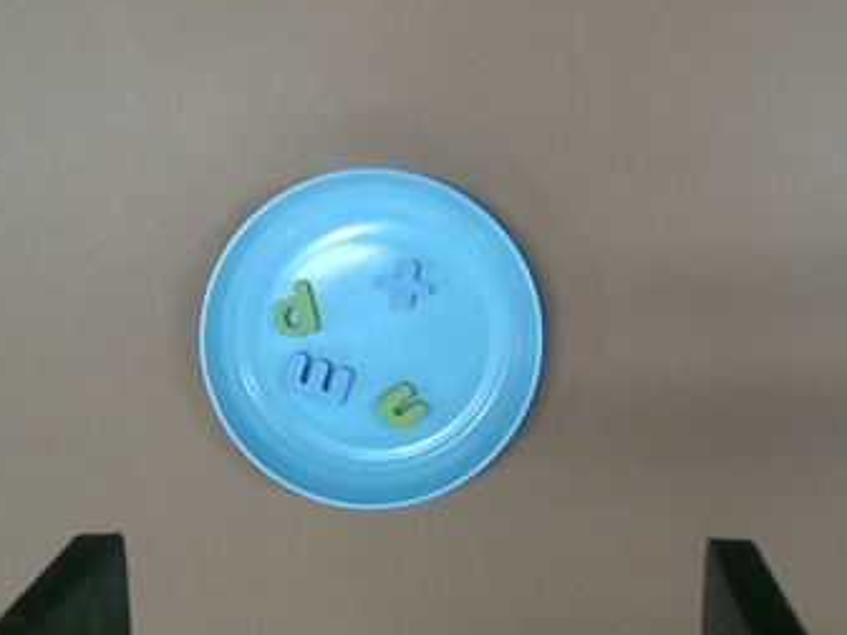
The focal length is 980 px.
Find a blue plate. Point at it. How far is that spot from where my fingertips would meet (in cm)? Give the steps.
Where the fingertips would meet: at (415, 594), depth: about 16.4 cm
Blue plate: at (371, 316), depth: about 58.9 cm
Forward = object depth - fingertip depth = 58.9 - 16.4 = 42.5 cm
Right of the fingertips: about -5.3 cm
Down from the fingertips: about -0.7 cm
Total distance = sqrt(forward^2 + right^2 + down^2) = sqrt(42.5^2 + (-5.3)^2 + (-0.7)^2) = 42.8 cm
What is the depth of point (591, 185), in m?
0.598
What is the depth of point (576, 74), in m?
0.596
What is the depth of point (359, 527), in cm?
59.8
